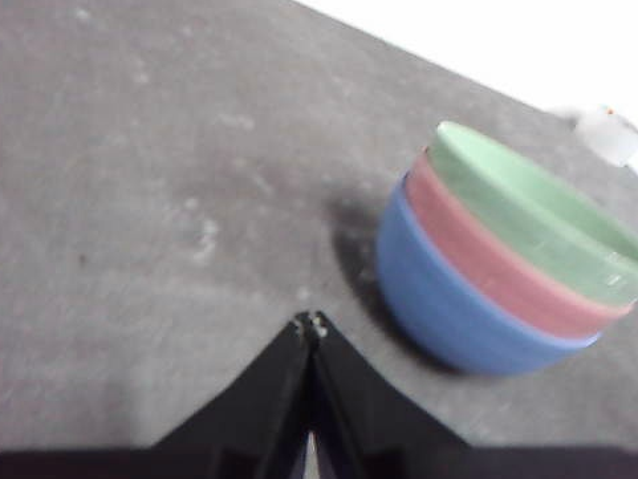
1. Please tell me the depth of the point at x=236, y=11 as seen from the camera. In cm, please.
66.4 cm.
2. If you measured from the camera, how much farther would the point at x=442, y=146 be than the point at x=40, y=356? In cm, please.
7.9 cm.
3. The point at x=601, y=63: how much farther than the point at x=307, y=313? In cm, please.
90.6 cm.
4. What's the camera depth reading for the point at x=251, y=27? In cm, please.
65.2 cm.
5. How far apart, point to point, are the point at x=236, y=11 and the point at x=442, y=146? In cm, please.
42.4 cm.
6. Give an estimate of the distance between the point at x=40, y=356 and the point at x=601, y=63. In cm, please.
105.9 cm.
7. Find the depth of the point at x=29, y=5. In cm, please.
44.3 cm.
